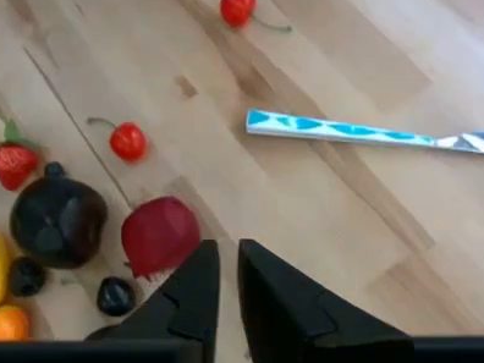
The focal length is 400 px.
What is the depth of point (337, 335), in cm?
5.8
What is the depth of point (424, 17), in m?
0.280
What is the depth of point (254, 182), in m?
0.264
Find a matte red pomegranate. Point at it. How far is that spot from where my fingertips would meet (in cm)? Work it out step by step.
Where the fingertips would meet: at (235, 261), depth ≈ 10.9 cm
Matte red pomegranate: at (159, 232), depth ≈ 22.3 cm
Forward = object depth - fingertip depth = 22.3 - 10.9 = 11.4 cm
Right of the fingertips ≈ -3.1 cm
Down from the fingertips ≈ 0.3 cm
Straight-line distance = √(forward² + right² + down²) = √(11.4² + (-3.1)² + 0.3²) = 11.8 cm
